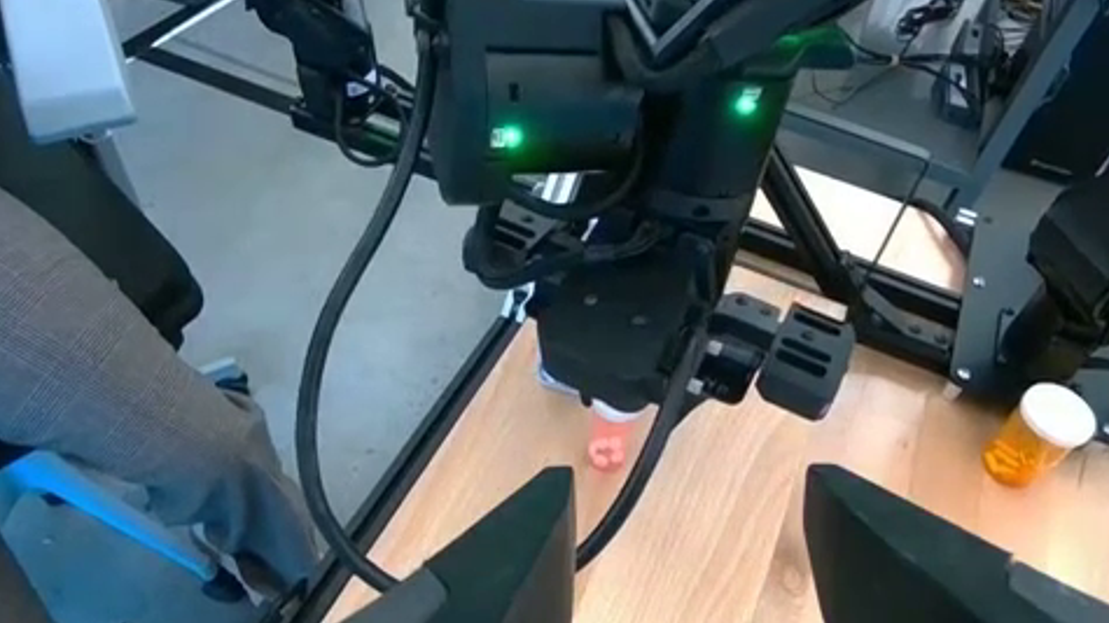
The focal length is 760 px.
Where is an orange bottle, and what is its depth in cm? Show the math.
Location: (1049, 425)
Edges: (995, 478), (1077, 396)
Size in the image = √((1077 − 995)² + (478 − 396)²) = 116 px
Actual size ≈ 7.7 cm
Distance = focal length × actual size ÷ size in the image = 760 × 7.7 ÷ 116 = 50.4 cm
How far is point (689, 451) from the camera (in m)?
0.46
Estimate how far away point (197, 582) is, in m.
1.23
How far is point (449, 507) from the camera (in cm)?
41.7
